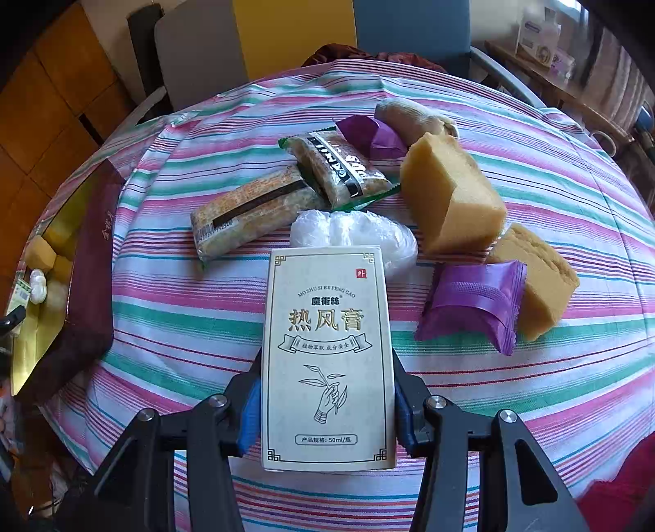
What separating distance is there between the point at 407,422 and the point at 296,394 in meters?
0.042

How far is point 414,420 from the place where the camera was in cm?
7.0

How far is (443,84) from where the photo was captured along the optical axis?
0.258m

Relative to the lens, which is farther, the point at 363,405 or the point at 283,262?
the point at 283,262

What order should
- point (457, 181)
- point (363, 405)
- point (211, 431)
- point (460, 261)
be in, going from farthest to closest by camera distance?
point (460, 261), point (457, 181), point (363, 405), point (211, 431)

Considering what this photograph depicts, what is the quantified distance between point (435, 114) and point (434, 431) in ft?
0.772

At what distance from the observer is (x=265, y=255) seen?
17.6 cm

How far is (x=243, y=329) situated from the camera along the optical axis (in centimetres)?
15.6

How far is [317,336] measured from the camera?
97mm

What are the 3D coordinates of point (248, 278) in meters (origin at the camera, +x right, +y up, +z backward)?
(-0.054, 0.006, -0.170)

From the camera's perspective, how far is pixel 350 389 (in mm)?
88

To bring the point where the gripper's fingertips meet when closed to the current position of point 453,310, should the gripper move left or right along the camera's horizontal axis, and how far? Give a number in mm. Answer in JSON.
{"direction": "right", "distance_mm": 64}

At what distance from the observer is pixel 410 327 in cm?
14.6

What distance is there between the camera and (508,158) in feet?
0.645

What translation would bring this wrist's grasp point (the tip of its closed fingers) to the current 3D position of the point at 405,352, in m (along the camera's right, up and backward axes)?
(0.046, -0.003, -0.010)

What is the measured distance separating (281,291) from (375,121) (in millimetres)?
164

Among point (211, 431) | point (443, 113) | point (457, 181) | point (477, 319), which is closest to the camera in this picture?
point (211, 431)

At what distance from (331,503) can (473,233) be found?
0.614 feet

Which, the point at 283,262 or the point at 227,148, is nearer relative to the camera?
the point at 283,262

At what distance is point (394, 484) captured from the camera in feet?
0.349

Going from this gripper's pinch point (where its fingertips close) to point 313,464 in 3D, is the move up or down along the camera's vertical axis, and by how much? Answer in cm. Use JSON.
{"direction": "down", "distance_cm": 2.9}

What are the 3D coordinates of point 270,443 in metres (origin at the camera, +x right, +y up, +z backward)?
(-0.021, -0.059, -0.080)

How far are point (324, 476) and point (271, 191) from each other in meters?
0.194

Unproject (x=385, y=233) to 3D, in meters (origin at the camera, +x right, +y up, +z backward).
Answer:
(0.032, 0.029, -0.131)

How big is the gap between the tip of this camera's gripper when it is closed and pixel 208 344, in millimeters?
84

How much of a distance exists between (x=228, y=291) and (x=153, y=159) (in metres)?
0.278
